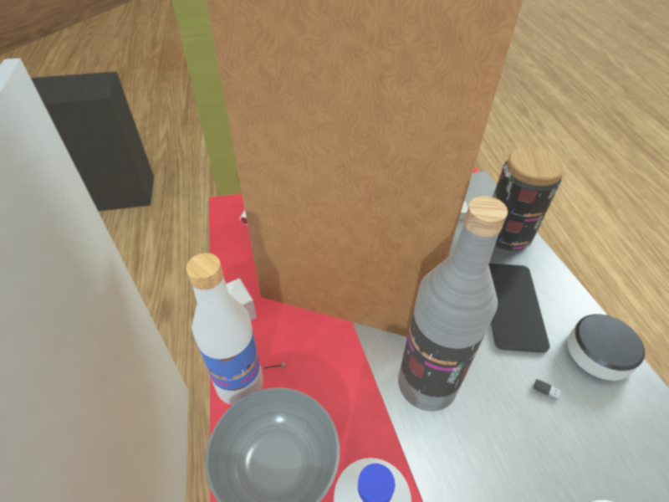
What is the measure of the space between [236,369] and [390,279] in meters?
0.206

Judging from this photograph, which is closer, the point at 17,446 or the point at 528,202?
the point at 17,446

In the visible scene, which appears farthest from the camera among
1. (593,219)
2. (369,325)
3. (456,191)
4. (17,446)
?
(593,219)

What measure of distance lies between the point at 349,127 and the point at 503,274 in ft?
1.308

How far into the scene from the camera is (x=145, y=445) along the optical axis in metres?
0.906

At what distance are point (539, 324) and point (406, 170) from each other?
348 millimetres

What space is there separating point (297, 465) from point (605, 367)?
0.395 metres

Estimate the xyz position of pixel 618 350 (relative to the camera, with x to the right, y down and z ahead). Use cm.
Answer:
(36.0, 12.6, 58.2)

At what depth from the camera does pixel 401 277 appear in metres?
0.546

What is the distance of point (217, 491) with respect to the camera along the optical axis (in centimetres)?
46.4

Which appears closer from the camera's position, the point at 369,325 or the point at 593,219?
the point at 369,325

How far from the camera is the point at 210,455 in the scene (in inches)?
19.16

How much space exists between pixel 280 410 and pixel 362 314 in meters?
0.167

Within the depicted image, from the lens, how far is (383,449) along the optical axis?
0.533m

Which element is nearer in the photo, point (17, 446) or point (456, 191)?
point (456, 191)

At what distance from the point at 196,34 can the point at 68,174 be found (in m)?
0.326

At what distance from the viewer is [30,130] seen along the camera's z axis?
61.5 centimetres

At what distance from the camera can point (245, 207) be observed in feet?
1.783

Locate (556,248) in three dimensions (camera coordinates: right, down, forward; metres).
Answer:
(0.844, -0.008, 1.744)

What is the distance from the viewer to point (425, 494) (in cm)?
50.0

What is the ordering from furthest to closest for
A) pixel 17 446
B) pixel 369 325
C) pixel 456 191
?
pixel 369 325 > pixel 17 446 > pixel 456 191

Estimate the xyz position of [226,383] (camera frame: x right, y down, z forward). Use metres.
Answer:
(-0.124, 0.151, 0.524)

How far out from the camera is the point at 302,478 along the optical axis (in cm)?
50.6
